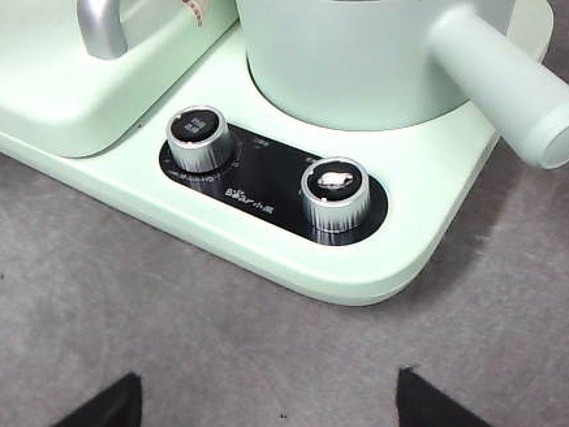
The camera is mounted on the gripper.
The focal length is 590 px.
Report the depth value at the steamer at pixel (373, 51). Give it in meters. 0.286 meters
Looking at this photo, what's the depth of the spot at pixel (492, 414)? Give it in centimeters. 27.7 centimeters
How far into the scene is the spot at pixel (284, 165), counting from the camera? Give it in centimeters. 31.6 centimeters
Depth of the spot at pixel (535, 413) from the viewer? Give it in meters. 0.276 meters
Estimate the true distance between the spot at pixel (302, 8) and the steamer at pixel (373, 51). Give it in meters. 0.039 meters
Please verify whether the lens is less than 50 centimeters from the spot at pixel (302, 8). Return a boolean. true
